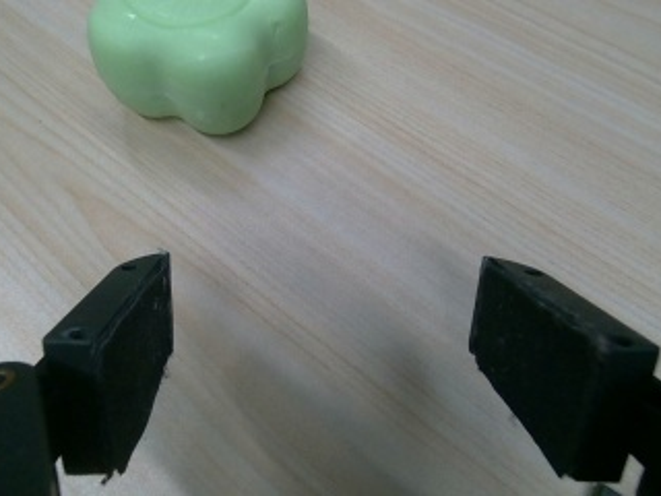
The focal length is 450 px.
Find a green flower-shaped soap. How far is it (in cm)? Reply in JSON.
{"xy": [193, 56], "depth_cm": 11.9}
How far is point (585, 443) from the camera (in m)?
0.067
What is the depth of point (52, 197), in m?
0.142
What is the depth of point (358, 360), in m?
0.124
